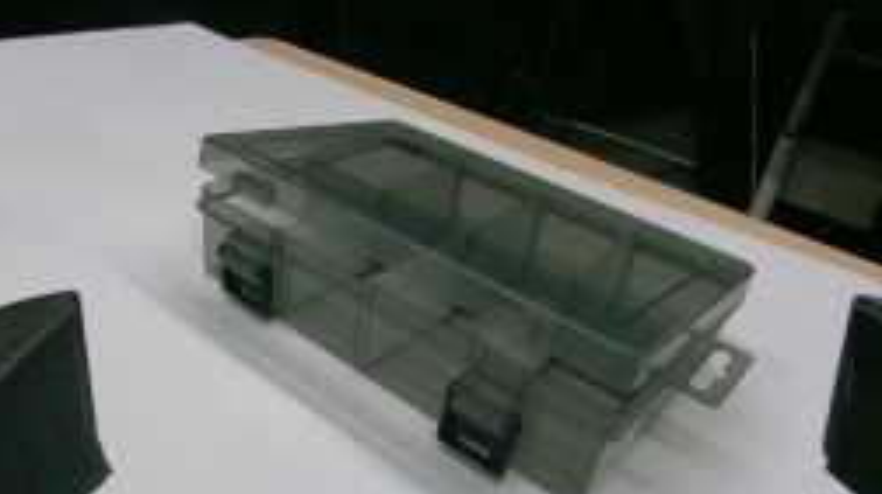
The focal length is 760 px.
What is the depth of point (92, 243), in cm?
35.2
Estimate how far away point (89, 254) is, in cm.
34.3
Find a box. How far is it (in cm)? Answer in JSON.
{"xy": [533, 313], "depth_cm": 23.3}
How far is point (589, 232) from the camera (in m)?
0.353
